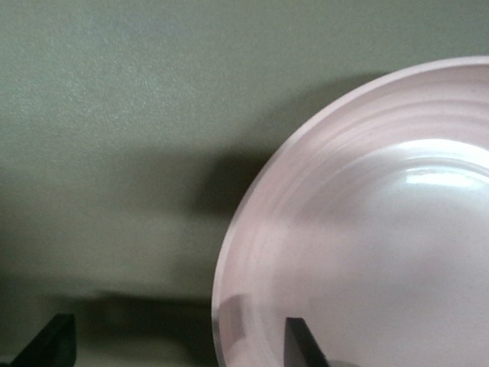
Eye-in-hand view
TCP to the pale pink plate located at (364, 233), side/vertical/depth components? Right: 8.4 centimetres, up: 4.6 centimetres and forward: 0.5 centimetres
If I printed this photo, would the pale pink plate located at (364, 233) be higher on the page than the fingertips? Yes
